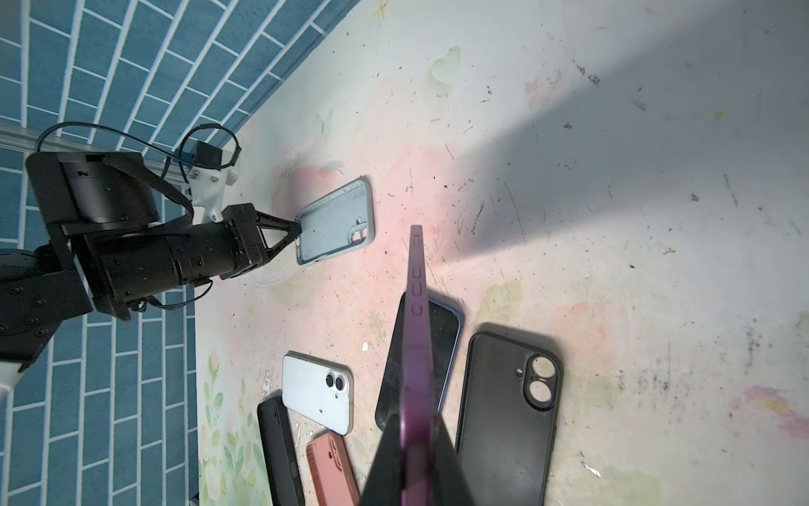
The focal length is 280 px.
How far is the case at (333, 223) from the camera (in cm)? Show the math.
Physical size ≈ 8.5 cm
Edges: (324, 195), (343, 253)
Apparent size = √((343 - 324)² + (253 - 195)²) = 61 px
Depth = focal length · physical size / apparent size = 280 · 8.5 / 61 = 39.0 cm
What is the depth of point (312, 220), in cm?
40.4
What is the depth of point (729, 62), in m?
0.17
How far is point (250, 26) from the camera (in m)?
0.41
